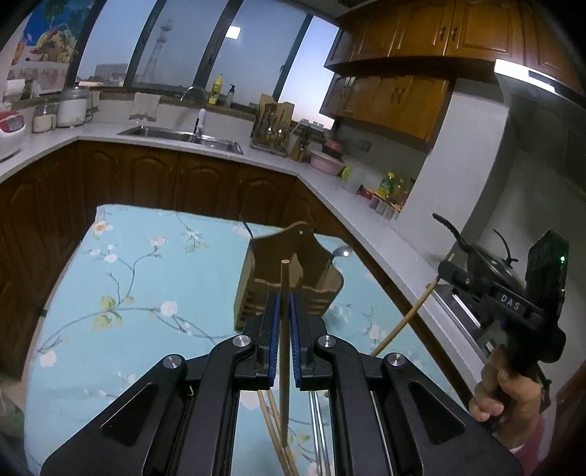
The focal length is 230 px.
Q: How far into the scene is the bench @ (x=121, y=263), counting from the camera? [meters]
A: 0.360m
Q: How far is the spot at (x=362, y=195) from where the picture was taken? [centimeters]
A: 144.2cm
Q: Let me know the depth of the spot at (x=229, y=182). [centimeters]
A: 127.9cm
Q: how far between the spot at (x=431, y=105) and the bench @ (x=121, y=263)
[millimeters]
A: 1282mm
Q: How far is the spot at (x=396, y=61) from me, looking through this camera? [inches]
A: 33.0in
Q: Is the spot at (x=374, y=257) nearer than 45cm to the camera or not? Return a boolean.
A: false
